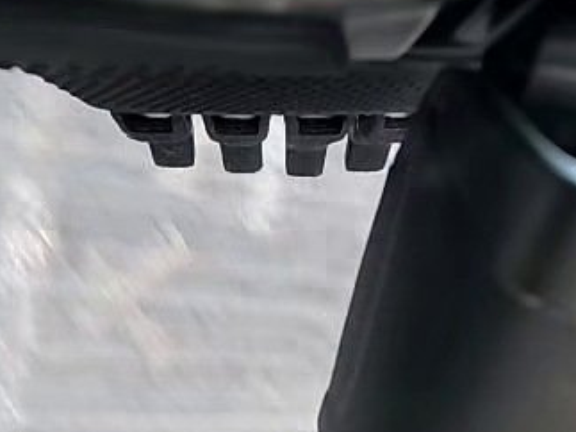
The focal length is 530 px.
> Not the pixel distance, the real one: how far is the point at (100,149) from the point at (189,259), in centimeters?
Approx. 16.0 cm
> Estimate the distance from the camera to the point at (211,254). Report lengths in centimeters.
Approx. 64.2 cm
> What depth would a depth sensor at the camera report for the point at (100,149), in centimeters?
Approx. 58.1 cm
> which one is more distant the point at (189,259) or the point at (16,375)
The point at (189,259)
